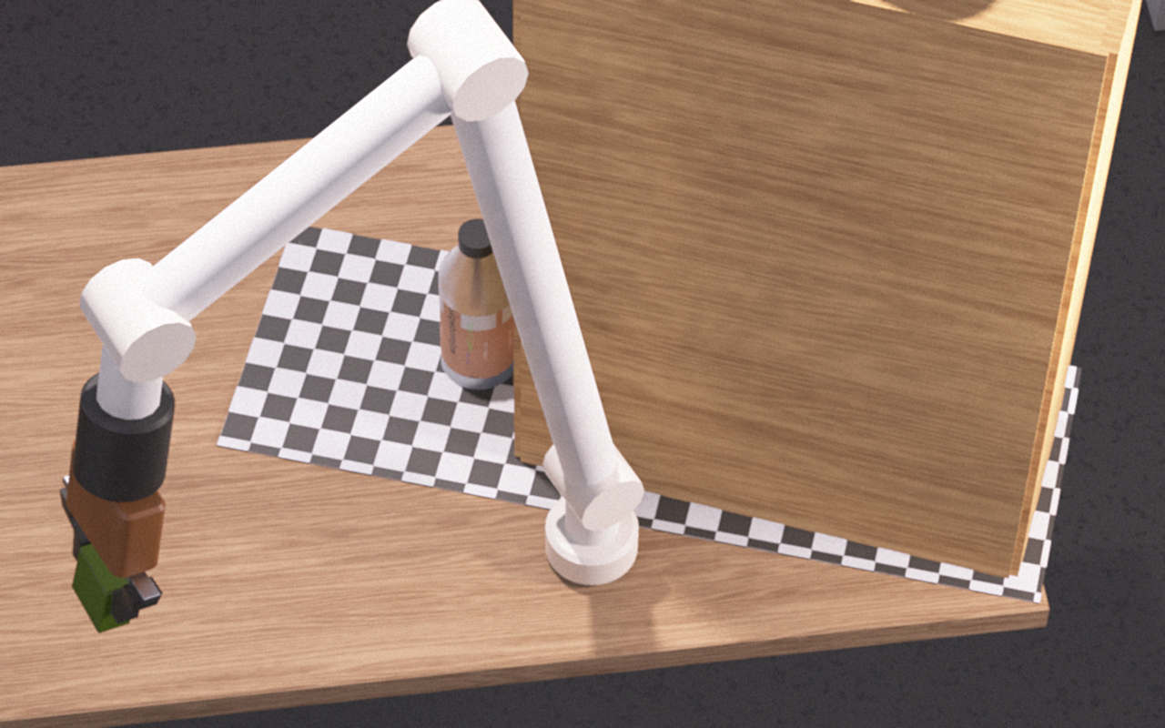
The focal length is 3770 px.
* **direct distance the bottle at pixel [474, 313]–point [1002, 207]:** 0.53 meters
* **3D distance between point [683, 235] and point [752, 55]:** 0.21 meters
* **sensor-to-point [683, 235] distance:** 2.71 meters
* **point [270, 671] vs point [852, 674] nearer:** point [270, 671]
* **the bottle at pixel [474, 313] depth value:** 2.96 meters
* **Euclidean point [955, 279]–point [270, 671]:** 0.62 meters
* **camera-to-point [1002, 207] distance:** 2.59 meters
